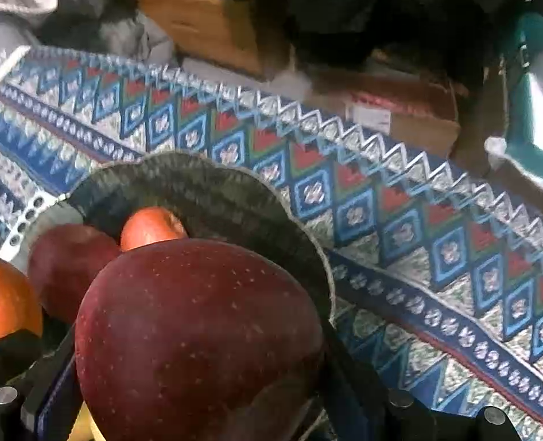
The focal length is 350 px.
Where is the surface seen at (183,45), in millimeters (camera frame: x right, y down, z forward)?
(-198, -433, 773)

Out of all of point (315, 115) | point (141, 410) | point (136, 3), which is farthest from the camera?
point (136, 3)

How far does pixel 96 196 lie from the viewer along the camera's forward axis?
236 millimetres

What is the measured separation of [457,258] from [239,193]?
0.482 ft

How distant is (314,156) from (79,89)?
25.7 cm

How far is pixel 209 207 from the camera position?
0.23 m

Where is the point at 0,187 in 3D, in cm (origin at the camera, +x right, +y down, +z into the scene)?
(-28.5, -3.9, 29.7)

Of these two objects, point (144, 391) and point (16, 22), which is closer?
point (144, 391)

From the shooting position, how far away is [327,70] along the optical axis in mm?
652

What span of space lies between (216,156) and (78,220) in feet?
0.39

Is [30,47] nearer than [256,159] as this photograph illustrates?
No

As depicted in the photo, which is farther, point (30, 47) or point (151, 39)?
point (151, 39)

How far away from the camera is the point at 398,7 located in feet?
1.37

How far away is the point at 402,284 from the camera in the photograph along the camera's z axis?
0.21 m

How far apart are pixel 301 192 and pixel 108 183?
0.14 meters

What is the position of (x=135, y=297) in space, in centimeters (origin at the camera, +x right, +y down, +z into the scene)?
(-3.0, 1.7, 7.3)

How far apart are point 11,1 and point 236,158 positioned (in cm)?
43.1

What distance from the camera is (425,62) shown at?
0.60 meters

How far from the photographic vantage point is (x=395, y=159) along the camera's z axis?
246mm

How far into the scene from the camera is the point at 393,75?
2.001 ft

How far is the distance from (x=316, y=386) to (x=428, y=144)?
530 mm

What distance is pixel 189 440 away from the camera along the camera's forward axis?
6.8 cm

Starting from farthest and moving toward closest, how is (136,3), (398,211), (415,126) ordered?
(136,3) → (415,126) → (398,211)
